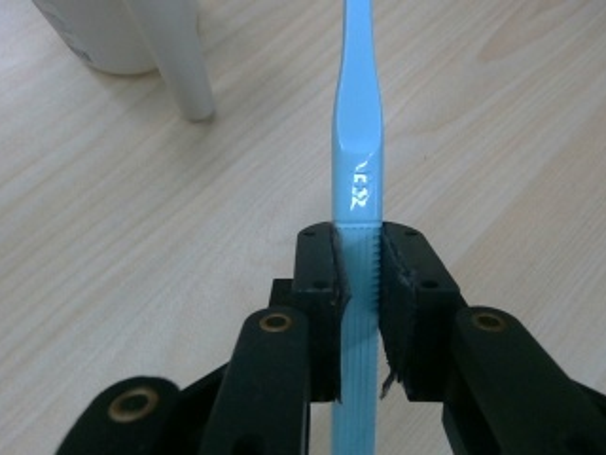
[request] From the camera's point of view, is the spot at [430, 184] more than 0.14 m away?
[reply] yes
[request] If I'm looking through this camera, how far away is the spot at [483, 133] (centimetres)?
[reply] 21.4 cm
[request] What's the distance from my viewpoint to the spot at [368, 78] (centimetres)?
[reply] 9.1 cm
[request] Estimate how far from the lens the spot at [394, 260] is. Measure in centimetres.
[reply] 8.6 cm
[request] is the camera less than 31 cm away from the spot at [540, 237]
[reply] yes
